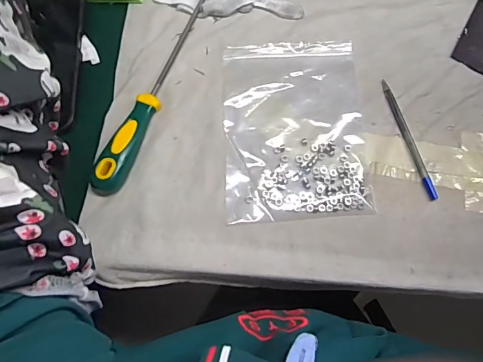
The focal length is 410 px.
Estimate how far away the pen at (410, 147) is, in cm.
44.7
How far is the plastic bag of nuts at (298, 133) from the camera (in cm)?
44.6
